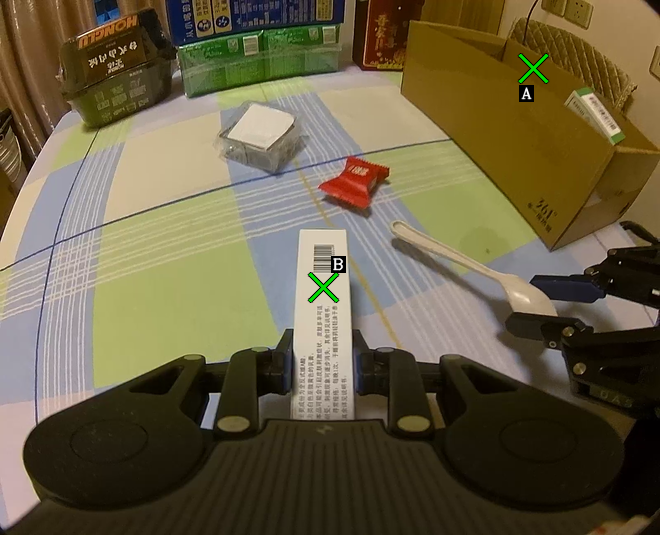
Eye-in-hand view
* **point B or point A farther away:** Point A
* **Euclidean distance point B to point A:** 51 centimeters
